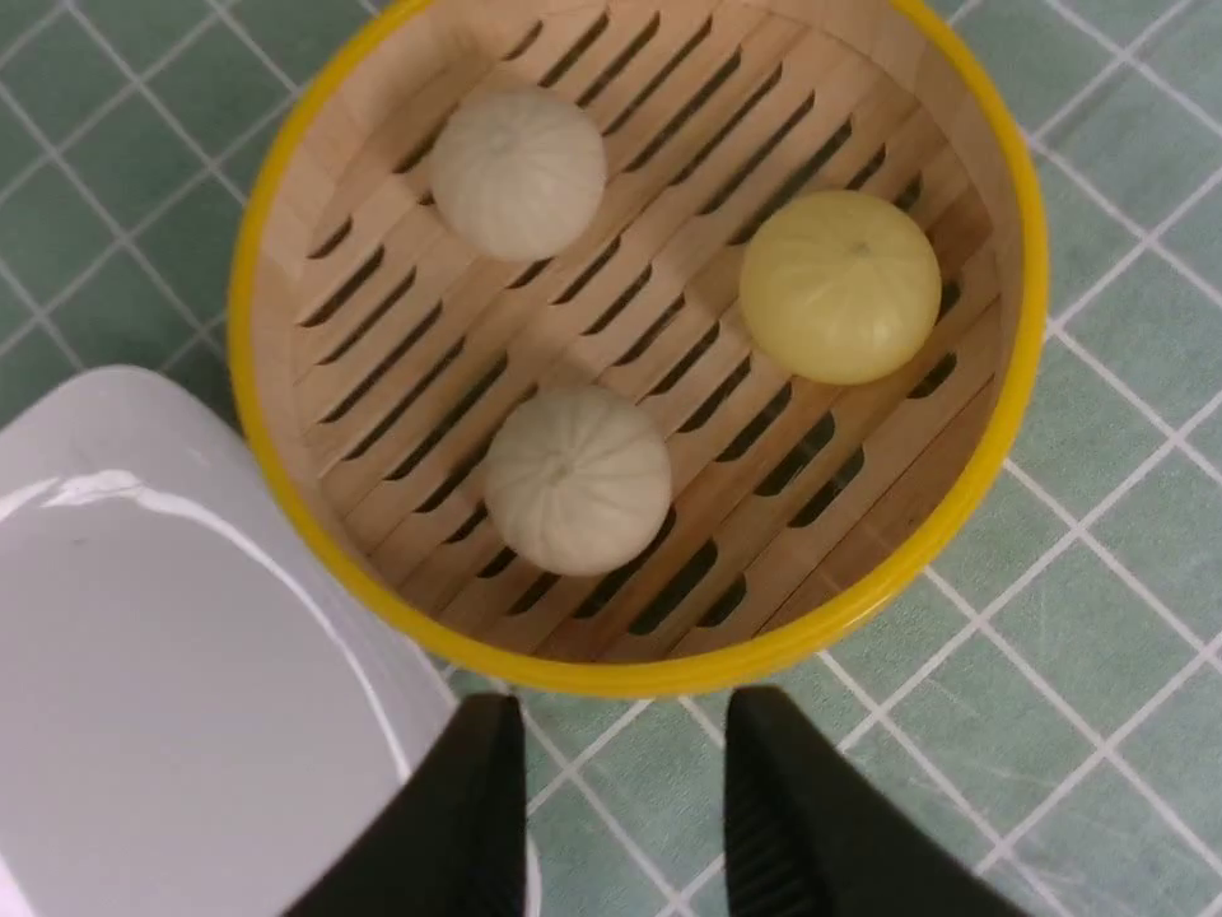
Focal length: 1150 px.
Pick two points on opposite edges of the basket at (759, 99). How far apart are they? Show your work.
Real size ≈ 21.7 cm
Opposite edges: (231, 347), (1040, 347)
Size in pixels = 1040 - 231 = 809 px
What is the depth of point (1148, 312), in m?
0.353
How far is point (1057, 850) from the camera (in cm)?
32.2
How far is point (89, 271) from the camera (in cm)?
41.4
